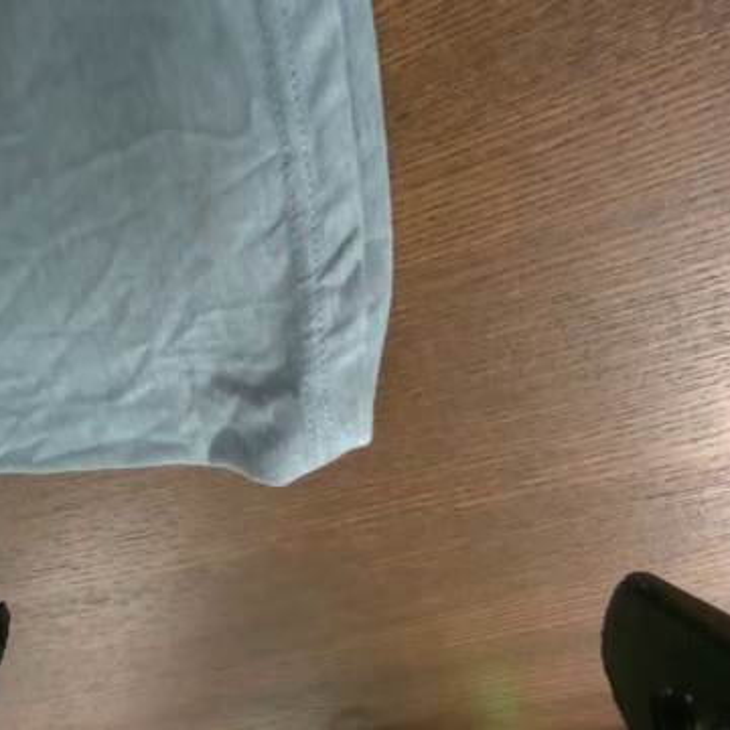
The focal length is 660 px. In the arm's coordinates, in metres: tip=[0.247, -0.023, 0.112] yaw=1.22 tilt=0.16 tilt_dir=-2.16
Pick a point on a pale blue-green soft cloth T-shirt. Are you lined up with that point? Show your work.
Pale blue-green soft cloth T-shirt: pixel (27, 236)
Where the gripper would land: (366, 329)
Offset right in the image ≈ -0.111 m
Offset up in the image ≈ 0.026 m
Image right, in the arm's axes = (cos(yaw), sin(yaw)) = (cos(1.22), sin(1.22)) = (0.344, 0.939)
Image up, in the arm's axes = (-sin(yaw), cos(yaw)) = (-0.939, 0.344)
Move = offset right * image right + offset up * image up = -0.111 * (0.344, 0.939) + 0.026 * (-0.939, 0.344) = (-0.063, -0.095) m
Target = tip + move = (0.247, -0.023) + (-0.063, -0.095) = (0.184, -0.118) m
Length of the move = sqrt((-0.063)^2 + (-0.095)^2) = 0.114 m
Lined up (within 0.02 m)? 0.114 >= 0.02, so no
